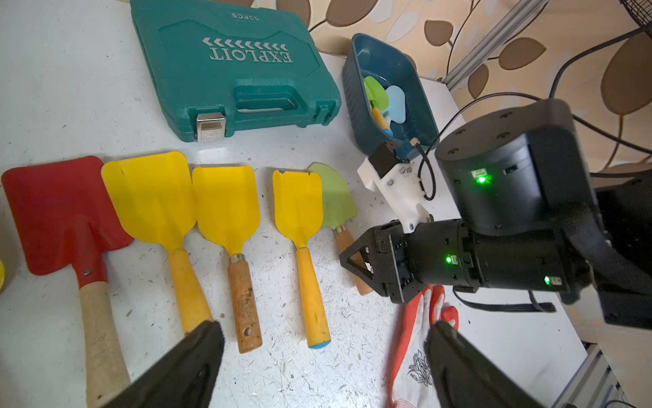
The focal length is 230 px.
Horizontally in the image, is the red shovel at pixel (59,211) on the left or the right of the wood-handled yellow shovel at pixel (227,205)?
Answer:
Left
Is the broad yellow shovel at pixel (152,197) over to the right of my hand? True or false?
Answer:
False
